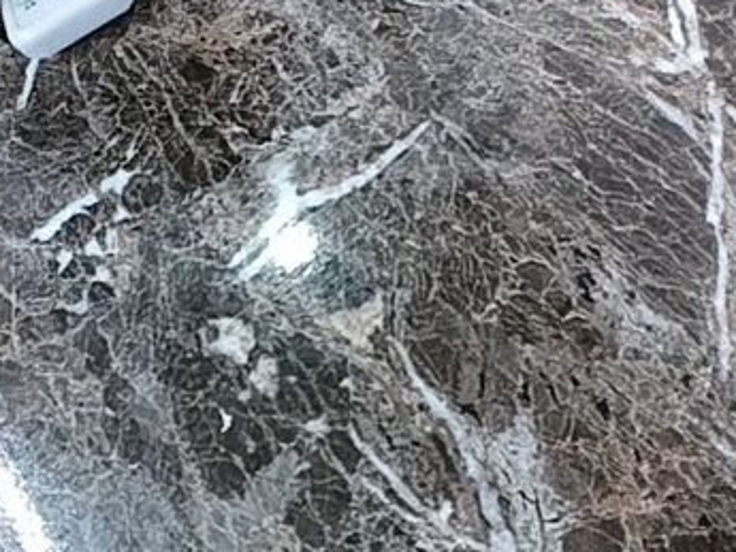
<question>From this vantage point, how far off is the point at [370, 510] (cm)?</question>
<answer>18 cm, roughly.</answer>
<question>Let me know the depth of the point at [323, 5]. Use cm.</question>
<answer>Around 23 cm.</answer>
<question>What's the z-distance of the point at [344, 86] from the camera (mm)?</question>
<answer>Depth: 217 mm.</answer>
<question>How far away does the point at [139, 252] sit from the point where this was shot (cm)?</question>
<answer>About 21 cm from the camera.</answer>
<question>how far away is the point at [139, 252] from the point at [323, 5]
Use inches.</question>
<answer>roughly 4 in</answer>
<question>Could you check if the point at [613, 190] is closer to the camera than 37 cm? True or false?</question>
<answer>True.</answer>
